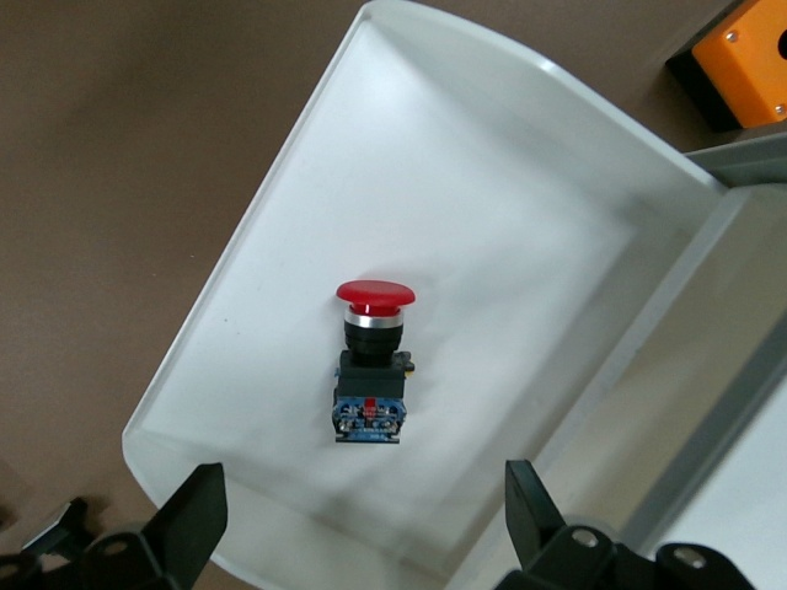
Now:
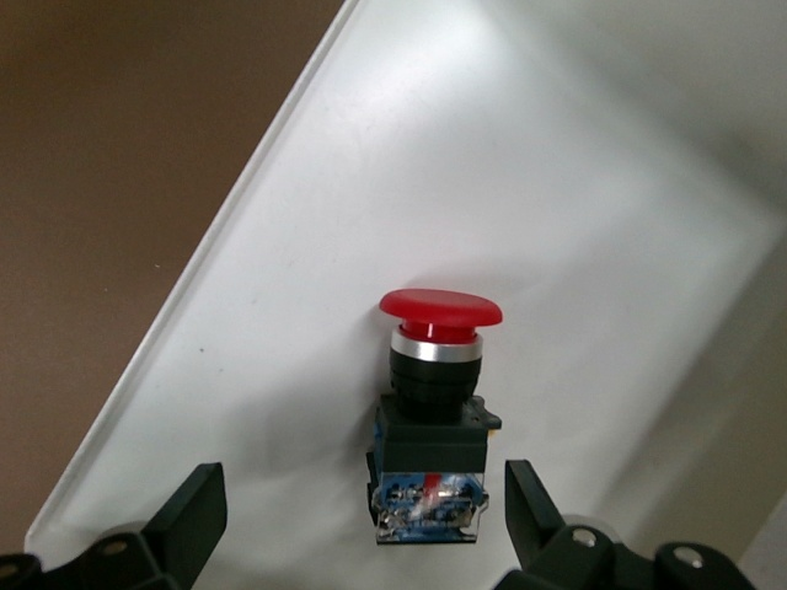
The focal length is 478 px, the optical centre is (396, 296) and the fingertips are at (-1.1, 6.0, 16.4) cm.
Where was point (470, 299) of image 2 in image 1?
[396, 287]
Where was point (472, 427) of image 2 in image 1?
[396, 369]
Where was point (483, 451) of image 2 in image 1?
[402, 385]
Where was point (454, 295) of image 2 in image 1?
[386, 284]
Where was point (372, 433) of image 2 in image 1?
[333, 374]
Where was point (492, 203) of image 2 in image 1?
[417, 222]
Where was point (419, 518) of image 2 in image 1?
[362, 426]
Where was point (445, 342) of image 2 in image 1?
[377, 315]
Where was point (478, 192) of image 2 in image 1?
[408, 215]
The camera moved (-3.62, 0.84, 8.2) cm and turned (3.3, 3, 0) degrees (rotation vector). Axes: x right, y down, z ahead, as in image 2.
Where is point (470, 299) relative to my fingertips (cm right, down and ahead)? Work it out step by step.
Match in image 1: (396, 287)
Lens distortion: small
Without the rotation = (396, 287) rotated by (-3.3, -3, 0) degrees = (371, 315)
Disparity in x = 371 - 470 = -99 px
Pixels from centre = 371 - 396 = -25 px
Depth = (focal length * move right - pixels from centre * move ahead) / disparity = (478 * (-3.62) - (-25) * 8.2) / (-99) = (-1730.36 - (-205)) / (-99) = -1525.36 / (-99) = 15.4 cm
Right of the camera = (x - centre x) * depth / focal length = (470 - 396) * 15.4 / 478 = 2.4 cm
Down from the camera = (y - centre y) * depth / focal length = (299 - 296) * 15.4 / 478 = 0.1 cm
Offset = (right, down, depth) - fingertips = (2.4, 0.1, 15.4) - (-1.1, 6.0, 16.4) = (3.5, -5.9, -1.0) cm
Between the fingers? no
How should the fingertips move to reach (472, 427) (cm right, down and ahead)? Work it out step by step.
Match in image 1: (396, 369)
Lens distortion: small
Without the rotation = (396, 369) rotated by (-3.3, -3, 0) degrees = (371, 398)
Disparity in x = 371 - 472 = -101 px
Pixels from centre = 371 - 396 = -25 px
Depth = (focal length * move right - pixels from centre * move ahead) / disparity = (478 * (-3.62) - (-25) * 8.2) / (-101) = (-1730.36 - (-205)) / (-101) = -1525.36 / (-101) = 15.1 cm
Right of the camera = (x - centre x) * depth / focal length = (472 - 396) * 15.1 / 478 = 2.4 cm
Down from the camera = (y - centre y) * depth / focal length = (427 - 296) * 15.1 / 478 = 4.1 cm
Offset = (right, down, depth) - fingertips = (2.4, 4.1, 15.1) - (-1.1, 6.0, 16.4) = (3.5, -1.9, -1.3) cm
Between the fingers? no
